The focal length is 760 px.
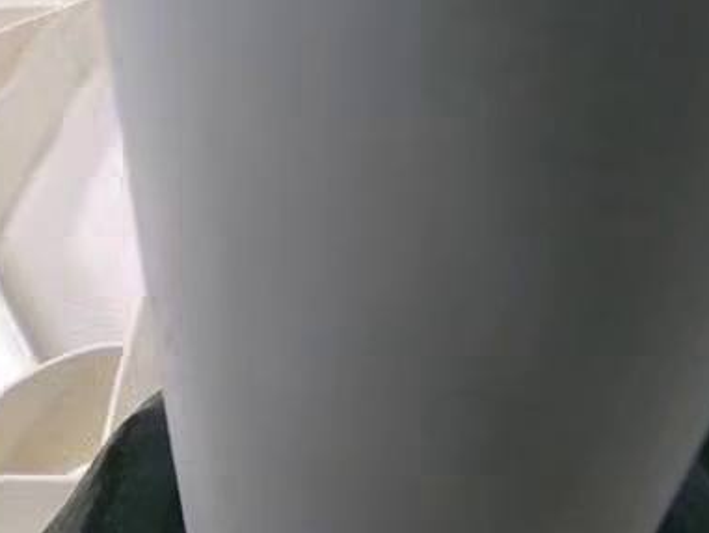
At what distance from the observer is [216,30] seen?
0.045 metres

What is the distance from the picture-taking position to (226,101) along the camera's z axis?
0.155ft

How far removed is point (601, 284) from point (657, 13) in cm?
1.6

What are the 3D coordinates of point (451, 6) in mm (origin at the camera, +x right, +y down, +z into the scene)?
(5, -14, 41)

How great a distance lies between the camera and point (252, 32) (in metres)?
0.045

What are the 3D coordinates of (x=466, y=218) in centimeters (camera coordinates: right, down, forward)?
(0.7, -0.3, 4.7)

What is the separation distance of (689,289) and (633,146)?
12mm

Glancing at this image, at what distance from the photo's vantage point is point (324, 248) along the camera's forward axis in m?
0.049

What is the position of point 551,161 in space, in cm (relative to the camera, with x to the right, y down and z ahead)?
(1.1, -0.6, 4.5)

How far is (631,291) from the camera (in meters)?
0.050

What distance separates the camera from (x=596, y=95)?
0.141 ft

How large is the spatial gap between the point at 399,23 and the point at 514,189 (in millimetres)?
12

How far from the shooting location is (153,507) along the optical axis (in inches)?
2.35

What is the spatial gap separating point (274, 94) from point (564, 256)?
20 millimetres

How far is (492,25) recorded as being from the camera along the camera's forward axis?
41mm

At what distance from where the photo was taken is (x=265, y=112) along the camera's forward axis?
4.7 cm
